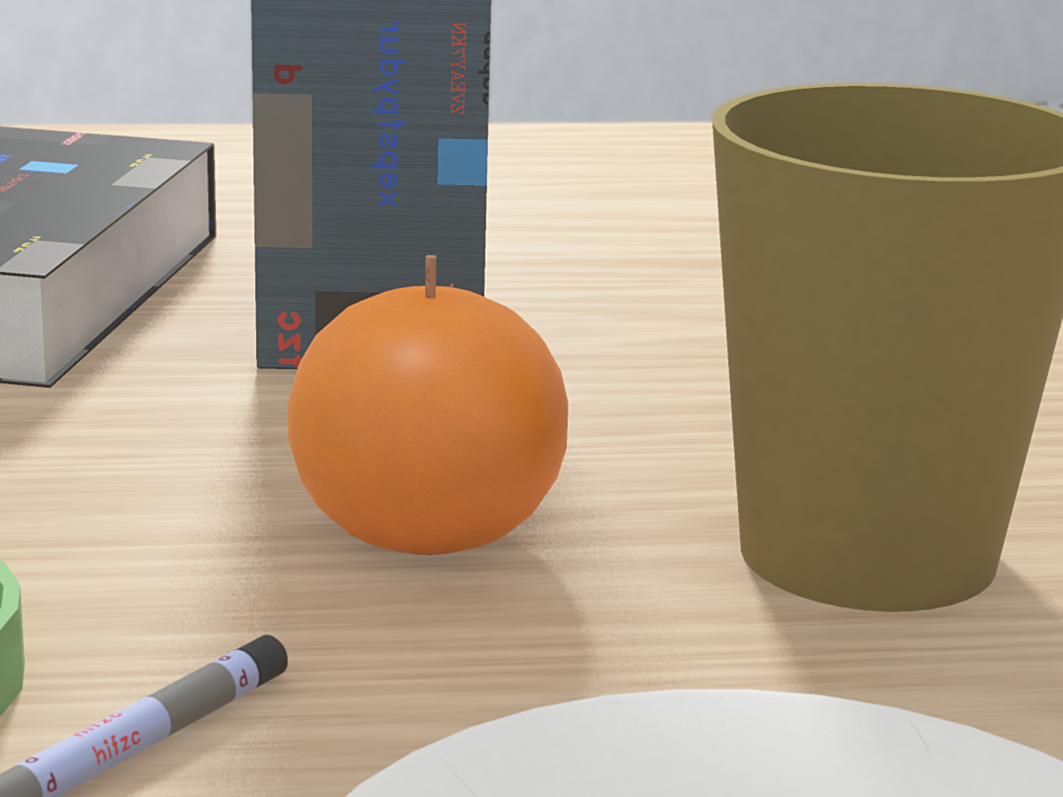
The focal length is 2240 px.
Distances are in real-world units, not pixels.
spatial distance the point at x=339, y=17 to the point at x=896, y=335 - 0.211 meters
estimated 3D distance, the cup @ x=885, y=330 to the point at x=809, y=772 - 0.109 meters
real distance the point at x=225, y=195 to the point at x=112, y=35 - 2.619 meters
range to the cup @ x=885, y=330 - 0.491 meters
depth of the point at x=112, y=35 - 3.359 meters
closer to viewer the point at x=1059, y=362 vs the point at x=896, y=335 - the point at x=896, y=335
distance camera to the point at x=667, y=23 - 4.000 meters
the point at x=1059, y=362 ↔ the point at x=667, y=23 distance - 3.376 meters
